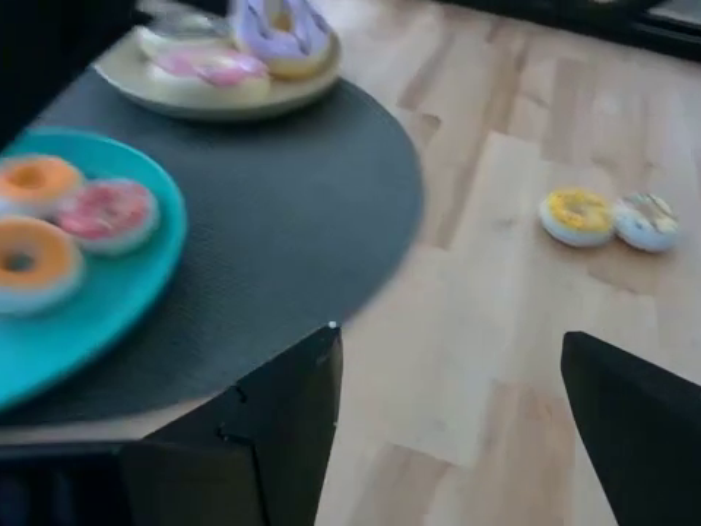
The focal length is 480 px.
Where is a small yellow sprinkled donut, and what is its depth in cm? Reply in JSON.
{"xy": [576, 214], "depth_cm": 31.1}
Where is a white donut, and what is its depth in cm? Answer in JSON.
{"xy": [643, 216], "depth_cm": 31.5}
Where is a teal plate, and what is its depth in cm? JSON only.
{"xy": [10, 355], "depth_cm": 21.3}
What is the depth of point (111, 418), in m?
0.203
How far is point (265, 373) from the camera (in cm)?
7.9
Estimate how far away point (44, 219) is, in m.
0.259
